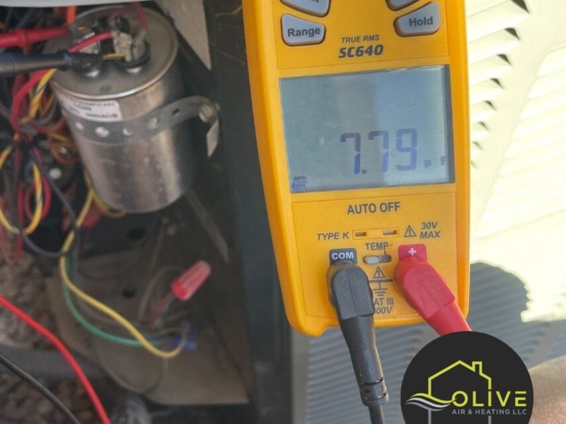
I want to know how far the silver cylindrical capacitor is from the camera. Use centimetres.
44.3
I want to know how far the spot at pixel (317, 317) is from the camera. Use centimetres.
38.1
I want to know how far the black wire at (61, 201) is from the camera. Use centimetres.
58.3
